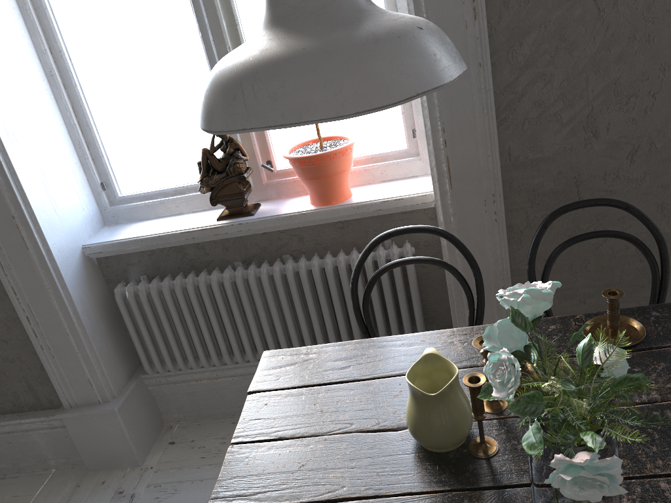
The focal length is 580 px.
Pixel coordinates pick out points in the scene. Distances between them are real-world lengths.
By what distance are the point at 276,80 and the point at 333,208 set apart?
1.41 metres

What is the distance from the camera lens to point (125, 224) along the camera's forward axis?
2353mm

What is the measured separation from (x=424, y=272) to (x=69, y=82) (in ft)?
4.97

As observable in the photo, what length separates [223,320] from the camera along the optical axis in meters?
2.24

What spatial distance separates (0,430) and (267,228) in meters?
1.40

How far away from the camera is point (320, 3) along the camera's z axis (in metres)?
0.71

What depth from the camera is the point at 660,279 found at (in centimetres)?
167

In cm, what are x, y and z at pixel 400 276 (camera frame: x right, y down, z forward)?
(15, 9, 211)

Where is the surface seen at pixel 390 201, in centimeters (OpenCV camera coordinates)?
(11, -18, 204)

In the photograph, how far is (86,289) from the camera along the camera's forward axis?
220 centimetres

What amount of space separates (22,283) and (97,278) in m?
0.27

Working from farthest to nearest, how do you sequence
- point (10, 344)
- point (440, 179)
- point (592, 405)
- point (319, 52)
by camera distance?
point (10, 344), point (440, 179), point (592, 405), point (319, 52)

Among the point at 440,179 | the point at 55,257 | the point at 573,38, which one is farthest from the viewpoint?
the point at 55,257

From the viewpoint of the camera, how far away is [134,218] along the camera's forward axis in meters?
2.37

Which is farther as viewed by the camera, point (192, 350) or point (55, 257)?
point (192, 350)

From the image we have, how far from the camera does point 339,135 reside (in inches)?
84.9

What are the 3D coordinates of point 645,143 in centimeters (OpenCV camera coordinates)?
(85, -32, 174)

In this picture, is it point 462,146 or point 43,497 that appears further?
point 43,497

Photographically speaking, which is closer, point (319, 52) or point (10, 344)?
point (319, 52)

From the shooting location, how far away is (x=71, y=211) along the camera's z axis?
7.15 feet

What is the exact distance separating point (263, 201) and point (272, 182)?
0.08 metres

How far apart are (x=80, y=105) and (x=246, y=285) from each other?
3.06ft

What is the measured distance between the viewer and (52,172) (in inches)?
82.8
